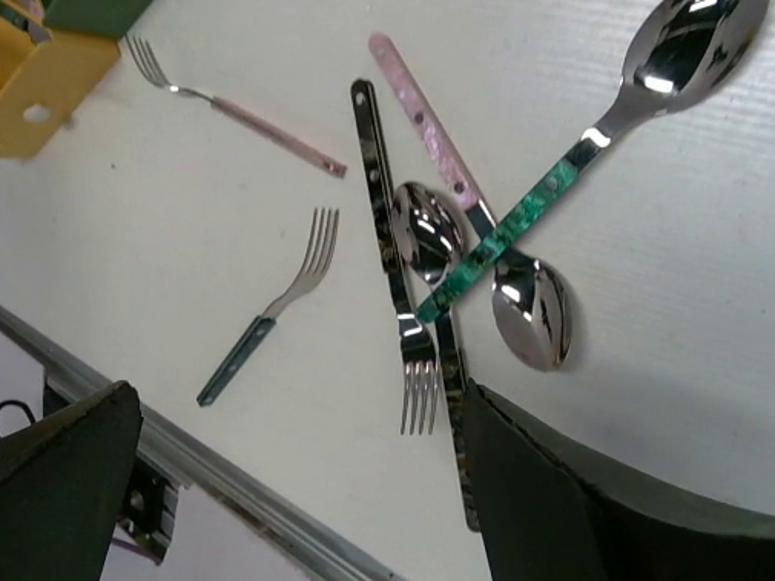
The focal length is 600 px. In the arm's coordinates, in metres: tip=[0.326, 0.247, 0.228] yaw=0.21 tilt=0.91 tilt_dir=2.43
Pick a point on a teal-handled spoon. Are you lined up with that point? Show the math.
Teal-handled spoon: at (699, 34)
Spot straight below the gripper: (549, 302)
Error right in the image ≈ 0.051 m
Error up in the image ≈ 0.116 m
Image right, in the arm's axes = (cos(yaw), sin(yaw)) = (cos(0.21), sin(0.21)) = (0.978, 0.208)
Image up, in the arm's axes = (-sin(yaw), cos(yaw)) = (-0.208, 0.978)
Move = error right × image right + error up × image up = 0.051 × (0.978, 0.208) + 0.116 × (-0.208, 0.978) = (0.026, 0.124) m
Goal = tip + move = (0.326, 0.247) + (0.026, 0.124) = (0.352, 0.371) m
Distance to move = √(0.026² + 0.124²) = 0.127 m
Lined up (within 0.02 m)? 0.127 ≥ 0.02, so no
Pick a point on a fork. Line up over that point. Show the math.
Fork: at (323, 233)
Spot straight below the gripper: (549, 302)
Error right in the image ≈ -0.155 m
Error up in the image ≈ 0.027 m
Image right, in the arm's axes = (cos(yaw), sin(yaw)) = (cos(0.21), sin(0.21)) = (0.978, 0.208)
Image up, in the arm's axes = (-sin(yaw), cos(yaw)) = (-0.208, 0.978)
Move = error right × image right + error up × image up = -0.155 × (0.978, 0.208) + 0.027 × (-0.208, 0.978) = (-0.157, -0.006) m
Goal = tip + move = (0.326, 0.247) + (-0.157, -0.006) = (0.169, 0.241) m
Distance to move = √((-0.157)² + (-0.006)²) = 0.157 m
Lined up to begin with (within 0.02 m)? 0.157 ≥ 0.02, so no
